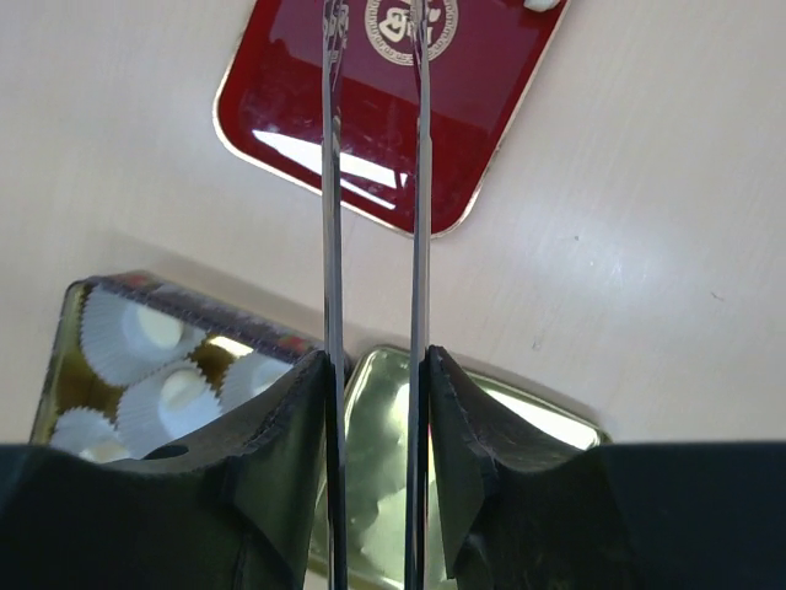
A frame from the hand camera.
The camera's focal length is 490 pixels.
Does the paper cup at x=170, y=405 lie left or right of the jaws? left
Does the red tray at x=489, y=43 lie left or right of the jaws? right
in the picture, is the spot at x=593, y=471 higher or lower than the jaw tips lower
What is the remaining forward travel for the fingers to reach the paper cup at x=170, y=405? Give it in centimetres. 6.6 centimetres
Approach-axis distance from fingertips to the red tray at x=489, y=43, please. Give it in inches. 8.8 inches
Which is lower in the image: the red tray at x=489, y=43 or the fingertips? the fingertips
